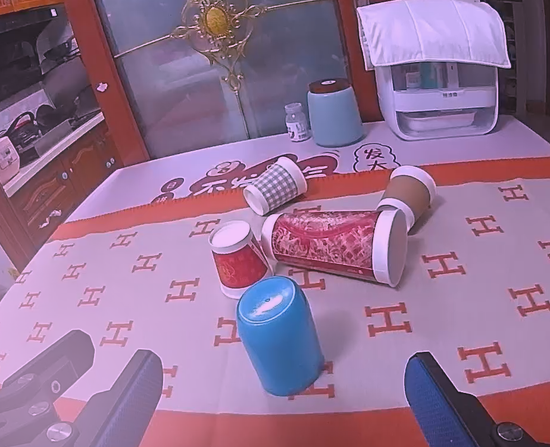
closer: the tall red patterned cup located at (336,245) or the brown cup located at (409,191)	The tall red patterned cup
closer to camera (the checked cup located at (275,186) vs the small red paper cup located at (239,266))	The small red paper cup
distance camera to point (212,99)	951mm
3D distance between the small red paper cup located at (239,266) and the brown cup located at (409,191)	245mm
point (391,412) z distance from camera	282mm
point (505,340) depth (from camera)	307mm
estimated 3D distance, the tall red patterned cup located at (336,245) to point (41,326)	486mm
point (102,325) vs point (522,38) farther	Point (522,38)
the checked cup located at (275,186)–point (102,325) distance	339mm
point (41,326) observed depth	498mm
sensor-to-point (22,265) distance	1352mm
